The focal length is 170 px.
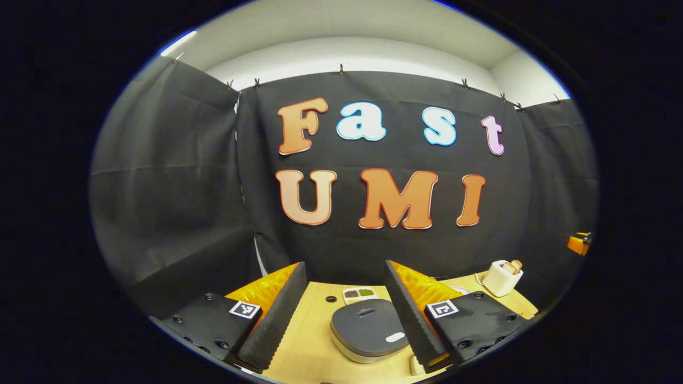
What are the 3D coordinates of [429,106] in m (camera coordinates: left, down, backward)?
(-0.458, -0.520, -0.691)

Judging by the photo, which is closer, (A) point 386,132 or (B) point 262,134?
(A) point 386,132

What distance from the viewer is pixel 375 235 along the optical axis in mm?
804

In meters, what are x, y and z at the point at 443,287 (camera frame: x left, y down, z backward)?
(-0.071, 0.074, -0.086)

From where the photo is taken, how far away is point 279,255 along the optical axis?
3.215ft

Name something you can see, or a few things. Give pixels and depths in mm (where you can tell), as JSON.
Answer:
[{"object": "small tray", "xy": [359, 294], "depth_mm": 722}, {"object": "holder", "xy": [501, 278]}, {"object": "pale wooden table", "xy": [315, 341]}, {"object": "cooker", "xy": [368, 331]}, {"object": "oval button", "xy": [395, 337]}]

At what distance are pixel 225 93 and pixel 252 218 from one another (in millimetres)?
892

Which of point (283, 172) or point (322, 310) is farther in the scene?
point (283, 172)

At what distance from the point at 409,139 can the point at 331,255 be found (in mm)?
783

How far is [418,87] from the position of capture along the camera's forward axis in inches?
26.97

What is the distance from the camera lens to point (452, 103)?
2.185ft

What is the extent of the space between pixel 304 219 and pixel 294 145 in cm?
43.0

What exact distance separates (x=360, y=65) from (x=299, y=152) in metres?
0.70

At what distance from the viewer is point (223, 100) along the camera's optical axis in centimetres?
65.6

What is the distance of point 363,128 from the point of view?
2.470 ft

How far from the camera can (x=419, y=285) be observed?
97 millimetres

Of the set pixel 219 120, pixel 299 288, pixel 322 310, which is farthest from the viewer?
pixel 219 120

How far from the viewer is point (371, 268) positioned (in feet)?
2.73
